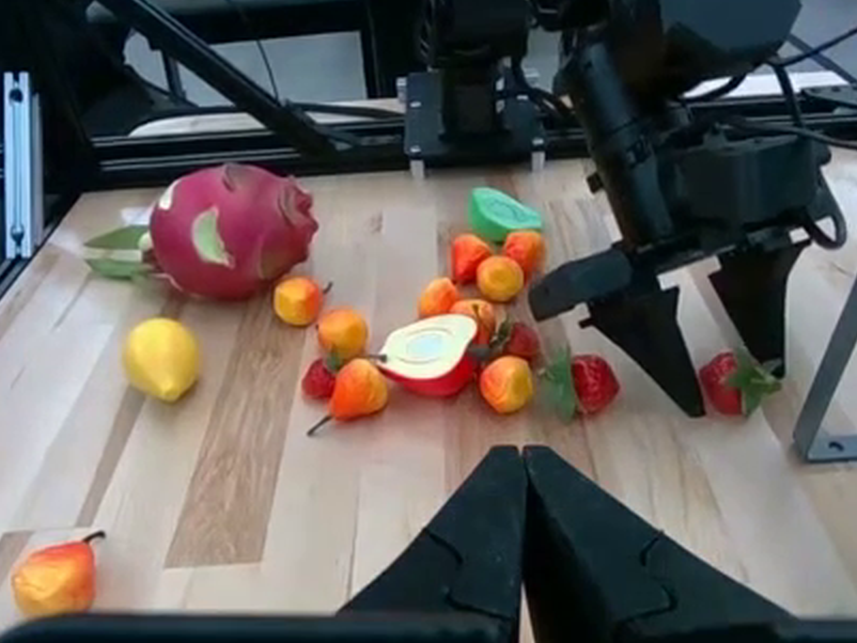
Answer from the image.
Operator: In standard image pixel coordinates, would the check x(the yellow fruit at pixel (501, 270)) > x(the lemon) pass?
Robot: yes
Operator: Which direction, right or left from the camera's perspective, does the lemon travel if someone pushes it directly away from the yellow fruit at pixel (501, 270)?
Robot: left
